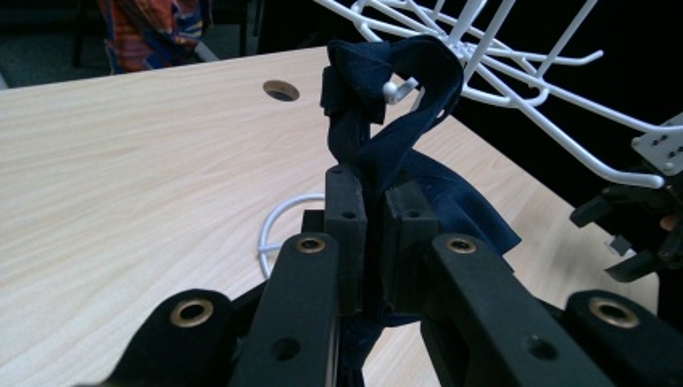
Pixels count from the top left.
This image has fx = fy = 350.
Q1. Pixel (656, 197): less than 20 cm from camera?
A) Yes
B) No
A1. B

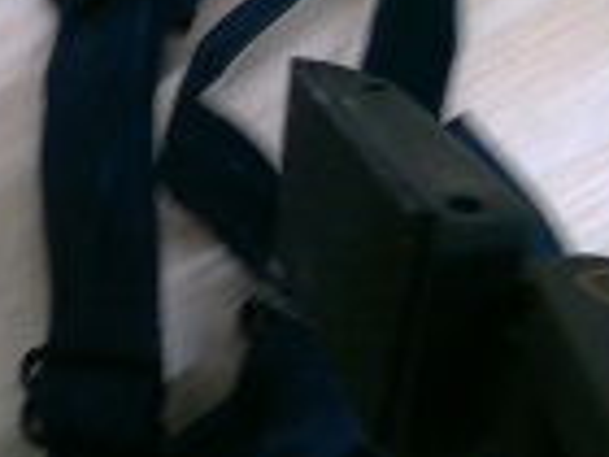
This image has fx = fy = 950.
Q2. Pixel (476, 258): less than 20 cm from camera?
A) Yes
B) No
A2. A

